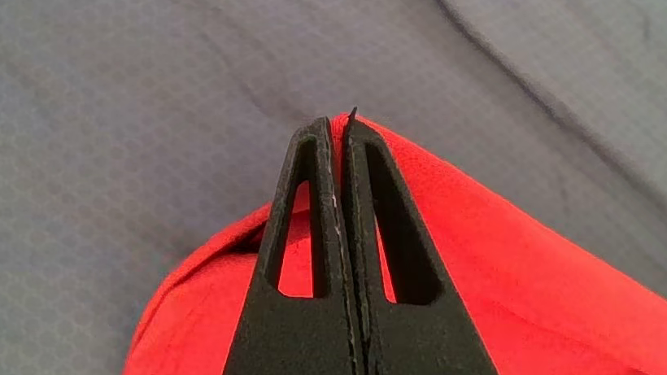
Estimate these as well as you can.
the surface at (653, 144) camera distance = 33 cm
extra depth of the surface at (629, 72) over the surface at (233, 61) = 7 cm
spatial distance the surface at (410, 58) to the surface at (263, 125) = 9 cm
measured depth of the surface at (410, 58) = 29 cm
